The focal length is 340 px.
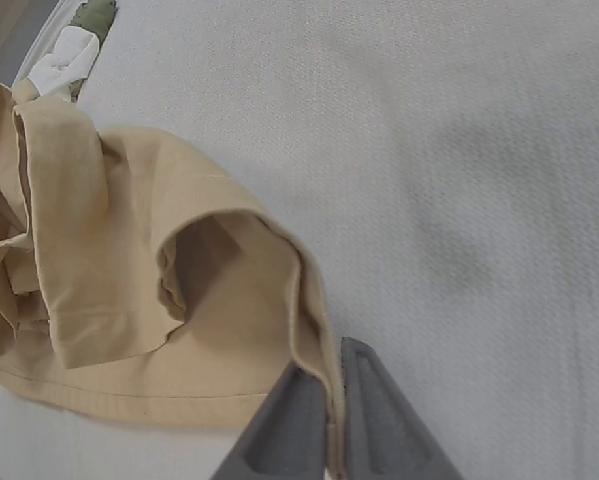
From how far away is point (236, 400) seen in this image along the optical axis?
124 millimetres

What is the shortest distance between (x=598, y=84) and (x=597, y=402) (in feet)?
0.31

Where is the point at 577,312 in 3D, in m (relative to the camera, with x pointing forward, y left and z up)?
(0.075, -0.074, -0.023)

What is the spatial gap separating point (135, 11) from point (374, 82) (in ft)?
1.13

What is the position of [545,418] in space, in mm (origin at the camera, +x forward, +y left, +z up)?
(76, -64, -52)

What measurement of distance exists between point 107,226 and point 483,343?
15.0cm

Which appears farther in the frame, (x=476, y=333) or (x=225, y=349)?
(x=225, y=349)

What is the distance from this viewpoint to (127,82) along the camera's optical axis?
26.1 cm

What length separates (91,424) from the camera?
0.19 metres

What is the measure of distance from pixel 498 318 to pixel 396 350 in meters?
0.03

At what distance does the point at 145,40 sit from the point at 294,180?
245 mm

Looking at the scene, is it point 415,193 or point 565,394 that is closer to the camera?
point 565,394

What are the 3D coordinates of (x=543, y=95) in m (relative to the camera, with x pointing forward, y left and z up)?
(0.086, -0.079, 0.043)

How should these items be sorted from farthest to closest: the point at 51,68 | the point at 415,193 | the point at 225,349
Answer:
the point at 51,68 > the point at 225,349 > the point at 415,193

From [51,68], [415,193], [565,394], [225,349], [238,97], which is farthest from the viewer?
[51,68]

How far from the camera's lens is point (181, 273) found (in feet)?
0.45

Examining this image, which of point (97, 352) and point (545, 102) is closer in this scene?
point (545, 102)

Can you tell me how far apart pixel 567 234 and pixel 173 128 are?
21.0 centimetres

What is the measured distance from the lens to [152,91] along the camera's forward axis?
230 millimetres

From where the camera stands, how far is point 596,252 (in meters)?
0.07

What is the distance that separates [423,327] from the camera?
101 mm

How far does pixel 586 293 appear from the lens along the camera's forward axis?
75mm

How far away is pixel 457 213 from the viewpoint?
99 mm
